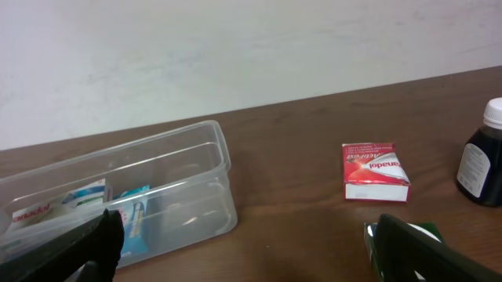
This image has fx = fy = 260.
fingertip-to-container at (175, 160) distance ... 12.0 inches.
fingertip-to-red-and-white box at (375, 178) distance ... 9.8 inches.
